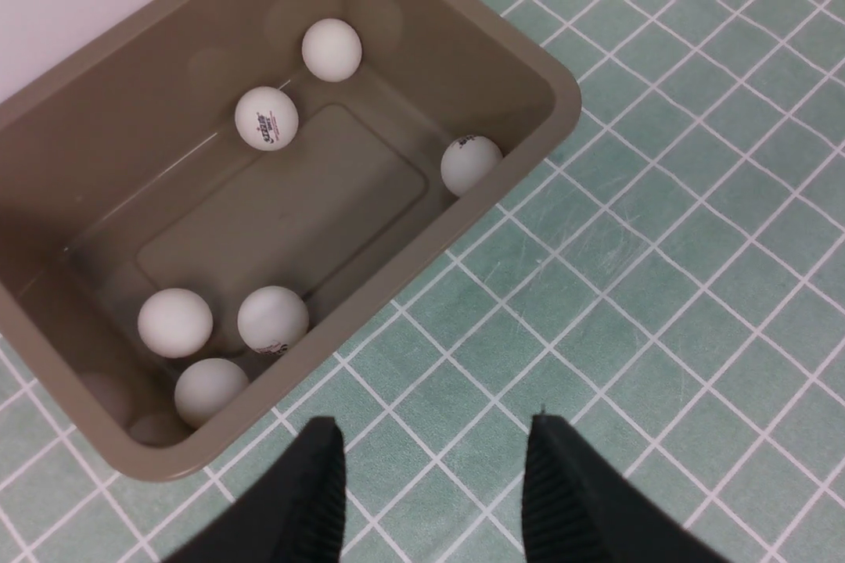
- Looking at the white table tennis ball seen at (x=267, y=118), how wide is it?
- about 0.040 metres
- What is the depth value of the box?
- about 0.450 metres
